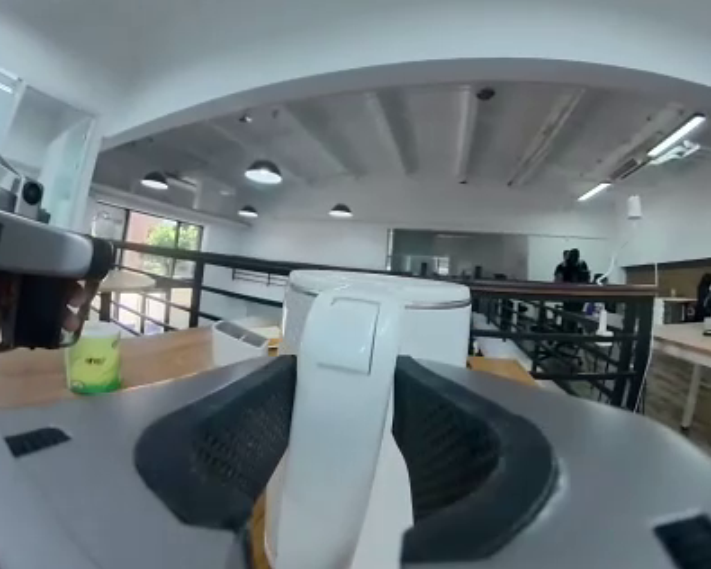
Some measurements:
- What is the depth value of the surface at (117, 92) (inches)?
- Estimated at 82.9 in.
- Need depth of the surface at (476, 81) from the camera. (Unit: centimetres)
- Depth: 129.5 cm.
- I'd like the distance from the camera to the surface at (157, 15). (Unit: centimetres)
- Maybe 174.7 cm.
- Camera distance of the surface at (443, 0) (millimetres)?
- Looks like 1134 mm.
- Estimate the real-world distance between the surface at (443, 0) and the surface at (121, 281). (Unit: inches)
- They're about 107.7 in apart.
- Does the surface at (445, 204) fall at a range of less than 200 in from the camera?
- No.
